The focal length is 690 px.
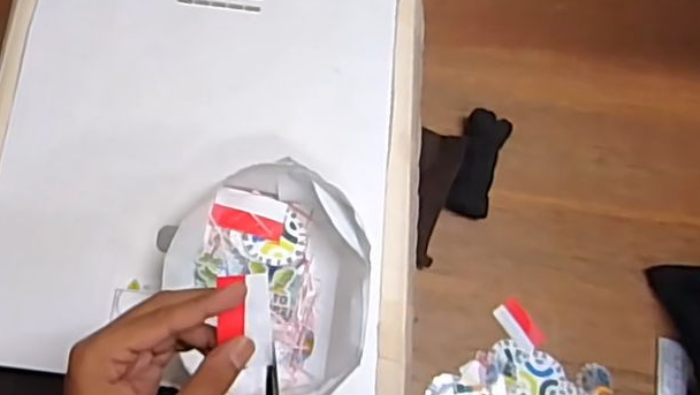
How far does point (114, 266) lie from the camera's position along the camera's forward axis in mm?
573

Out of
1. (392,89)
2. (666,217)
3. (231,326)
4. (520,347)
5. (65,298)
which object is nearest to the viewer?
(231,326)

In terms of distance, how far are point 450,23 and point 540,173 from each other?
220 mm

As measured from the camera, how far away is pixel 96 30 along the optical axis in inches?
24.71

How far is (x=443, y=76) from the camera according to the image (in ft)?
2.949

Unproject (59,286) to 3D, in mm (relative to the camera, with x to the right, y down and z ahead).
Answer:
(-249, 77, 559)

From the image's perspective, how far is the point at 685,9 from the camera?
976 mm

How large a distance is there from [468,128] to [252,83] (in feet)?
1.028

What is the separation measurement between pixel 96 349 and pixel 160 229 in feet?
0.763

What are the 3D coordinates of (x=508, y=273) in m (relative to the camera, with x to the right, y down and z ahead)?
(0.171, 0.084, 0.834)

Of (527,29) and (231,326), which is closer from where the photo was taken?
(231,326)

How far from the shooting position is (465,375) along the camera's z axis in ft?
2.560

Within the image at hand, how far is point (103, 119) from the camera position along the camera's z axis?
23.90 inches

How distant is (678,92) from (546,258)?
28.7cm

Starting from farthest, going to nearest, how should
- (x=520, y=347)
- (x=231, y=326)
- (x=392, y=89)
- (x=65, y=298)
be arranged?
(x=520, y=347), (x=392, y=89), (x=65, y=298), (x=231, y=326)

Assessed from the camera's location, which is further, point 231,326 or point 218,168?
point 218,168

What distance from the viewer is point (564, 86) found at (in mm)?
910

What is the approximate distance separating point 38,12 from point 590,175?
2.143 feet

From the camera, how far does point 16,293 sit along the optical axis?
551 mm

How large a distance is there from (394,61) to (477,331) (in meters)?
0.315

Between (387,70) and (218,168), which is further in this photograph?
(387,70)

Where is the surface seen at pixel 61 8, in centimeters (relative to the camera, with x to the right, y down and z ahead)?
(-28.1, -18.4, 62.3)

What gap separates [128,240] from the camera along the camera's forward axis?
58.0 centimetres
